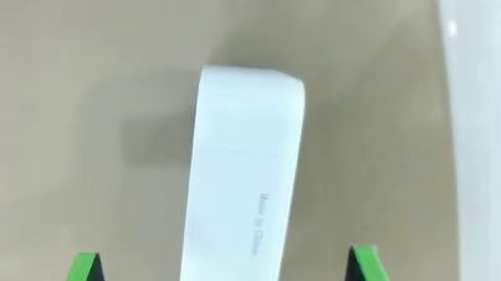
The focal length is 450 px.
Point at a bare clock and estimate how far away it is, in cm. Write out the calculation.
Location: (243, 199)
Edge pixels: (187, 195), (290, 206)
Apparent size = sqrt((290 - 187)^2 + (206 - 195)^2) = 104 px
Actual size: about 4.6 cm
Distance = focal length * actual size / apparent size = 450 * 4.6 / 104 = 19.9 cm
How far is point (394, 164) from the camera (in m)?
0.270
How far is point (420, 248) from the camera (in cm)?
28.1
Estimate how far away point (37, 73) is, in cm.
25.9
